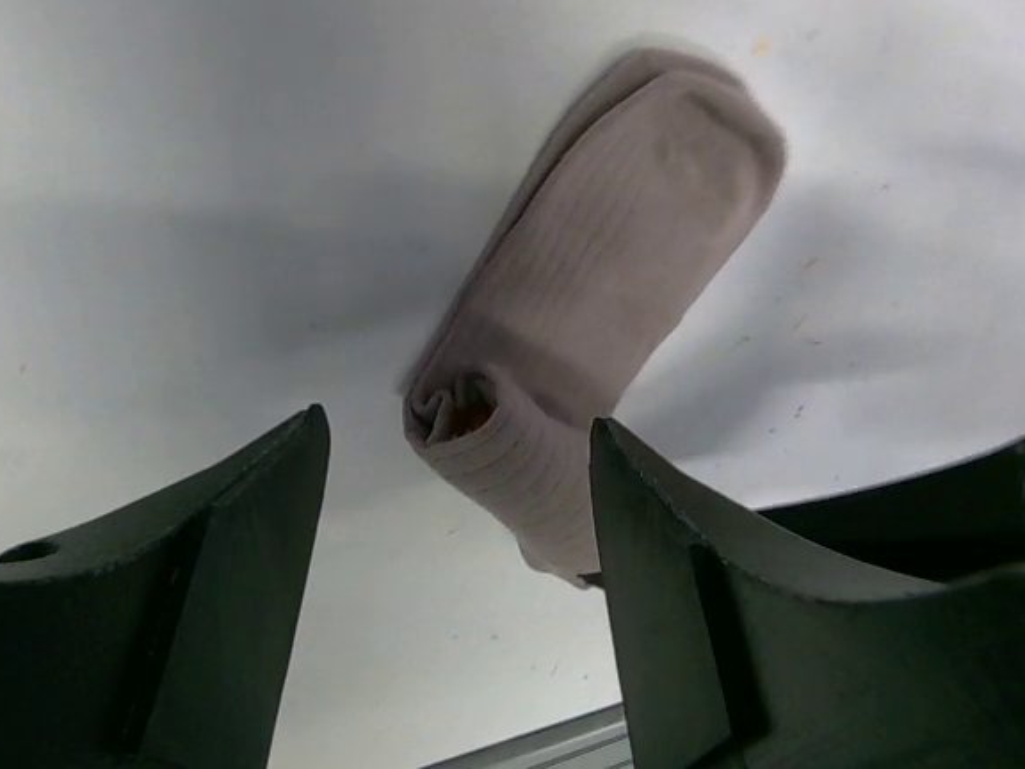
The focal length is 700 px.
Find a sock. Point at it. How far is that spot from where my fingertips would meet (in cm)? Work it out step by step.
Where the fingertips would meet: at (457, 429), depth ≈ 14.9 cm
Sock: at (597, 262), depth ≈ 21.6 cm
Ahead = object depth − fingertip depth = 21.6 − 14.9 = 6.7 cm
Right of the fingertips ≈ 4.1 cm
Down from the fingertips ≈ -4.4 cm
Total distance = √(ahead² + right² + down²) = √(6.7² + 4.1² + (-4.4)²) = 9.0 cm
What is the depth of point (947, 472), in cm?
17.0
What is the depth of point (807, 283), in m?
0.272
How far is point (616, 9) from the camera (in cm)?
18.0
